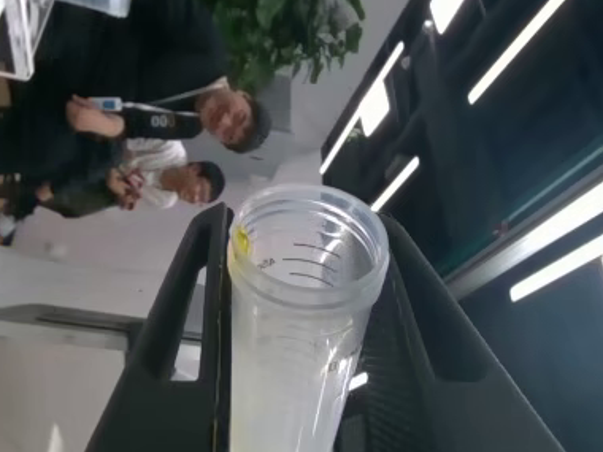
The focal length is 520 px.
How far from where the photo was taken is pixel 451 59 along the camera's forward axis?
4.284 meters

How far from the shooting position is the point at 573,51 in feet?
11.261

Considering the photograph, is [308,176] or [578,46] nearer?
[578,46]

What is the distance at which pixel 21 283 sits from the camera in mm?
1746

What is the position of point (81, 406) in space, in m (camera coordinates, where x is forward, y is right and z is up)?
(2.812, -1.265, -1.040)

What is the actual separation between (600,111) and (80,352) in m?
3.391

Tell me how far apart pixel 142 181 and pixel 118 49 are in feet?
2.963

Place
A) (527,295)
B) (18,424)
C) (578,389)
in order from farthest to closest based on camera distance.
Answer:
(527,295) > (578,389) > (18,424)

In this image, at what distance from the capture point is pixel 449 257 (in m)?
3.938

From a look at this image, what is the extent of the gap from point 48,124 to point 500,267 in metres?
3.023

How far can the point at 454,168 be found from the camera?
4074 mm

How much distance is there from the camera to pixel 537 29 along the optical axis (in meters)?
3.297

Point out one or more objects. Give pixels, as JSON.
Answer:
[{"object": "tube", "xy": [297, 338]}]

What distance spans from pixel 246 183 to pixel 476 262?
1.756 metres

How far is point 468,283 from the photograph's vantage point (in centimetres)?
387.8

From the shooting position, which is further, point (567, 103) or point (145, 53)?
point (567, 103)

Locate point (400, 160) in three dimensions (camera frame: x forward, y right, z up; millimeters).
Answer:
(4942, 908, 602)

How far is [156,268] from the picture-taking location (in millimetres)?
3384
